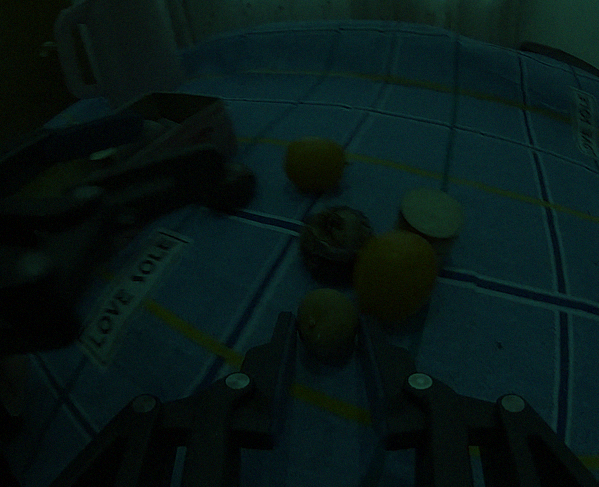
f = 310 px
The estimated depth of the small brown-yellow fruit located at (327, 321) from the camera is 4 inches.
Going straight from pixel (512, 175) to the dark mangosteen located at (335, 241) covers 6 inches.
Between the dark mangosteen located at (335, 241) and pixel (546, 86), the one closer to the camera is the dark mangosteen located at (335, 241).
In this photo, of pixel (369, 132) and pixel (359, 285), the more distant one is pixel (369, 132).
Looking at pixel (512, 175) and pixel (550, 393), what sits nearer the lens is pixel (550, 393).
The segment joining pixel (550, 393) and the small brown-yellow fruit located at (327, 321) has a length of 4 inches.
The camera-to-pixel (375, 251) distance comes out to 5 inches.
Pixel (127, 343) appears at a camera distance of 6 inches.
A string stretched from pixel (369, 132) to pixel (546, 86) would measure 9 inches.
